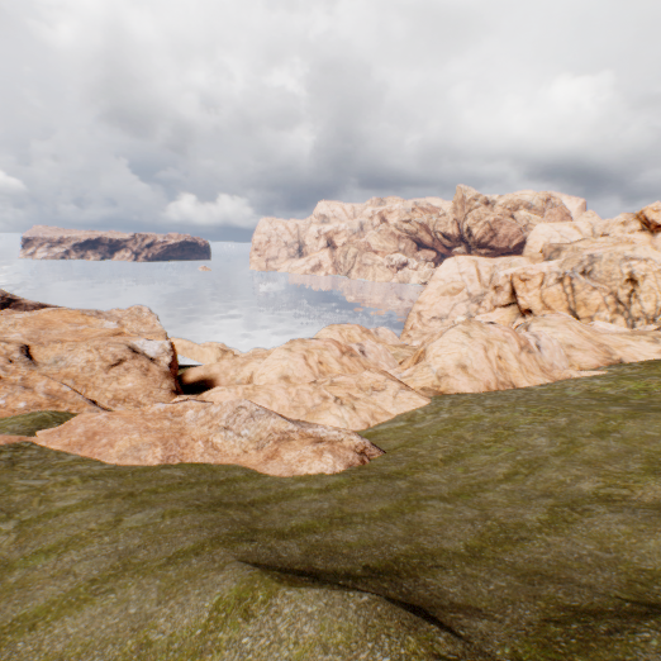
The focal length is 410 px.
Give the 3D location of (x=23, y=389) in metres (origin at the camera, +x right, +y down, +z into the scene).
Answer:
(-23.18, 4.50, 29.56)

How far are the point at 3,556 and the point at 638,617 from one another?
13842 mm

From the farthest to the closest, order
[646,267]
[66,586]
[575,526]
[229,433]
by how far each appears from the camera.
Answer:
1. [646,267]
2. [229,433]
3. [575,526]
4. [66,586]

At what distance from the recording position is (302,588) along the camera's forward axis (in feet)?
19.5

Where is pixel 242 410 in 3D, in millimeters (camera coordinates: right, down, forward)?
(-4611, 4227, 20824)

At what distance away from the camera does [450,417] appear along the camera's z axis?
24.7 m

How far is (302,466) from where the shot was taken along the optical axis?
17.3 meters

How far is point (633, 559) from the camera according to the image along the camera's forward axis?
348 inches

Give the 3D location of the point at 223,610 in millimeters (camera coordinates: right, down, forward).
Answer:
(-1656, 4329, 6097)

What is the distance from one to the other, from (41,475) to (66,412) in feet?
45.3

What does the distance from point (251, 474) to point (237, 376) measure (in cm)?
3042

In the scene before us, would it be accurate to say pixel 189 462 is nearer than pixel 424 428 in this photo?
Yes

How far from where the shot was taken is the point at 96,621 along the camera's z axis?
7001mm

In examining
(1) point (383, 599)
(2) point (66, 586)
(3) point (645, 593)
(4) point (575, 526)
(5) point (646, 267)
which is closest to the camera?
(1) point (383, 599)

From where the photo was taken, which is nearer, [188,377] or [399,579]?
[399,579]

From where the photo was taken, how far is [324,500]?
1330 centimetres

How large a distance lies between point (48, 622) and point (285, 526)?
535 cm

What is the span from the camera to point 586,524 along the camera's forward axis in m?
10.6

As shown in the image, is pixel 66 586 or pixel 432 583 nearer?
pixel 432 583

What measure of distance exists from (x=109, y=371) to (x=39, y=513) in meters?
25.0

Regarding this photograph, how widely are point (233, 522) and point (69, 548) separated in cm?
419

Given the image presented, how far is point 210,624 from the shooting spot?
599 centimetres

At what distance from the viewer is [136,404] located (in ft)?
110
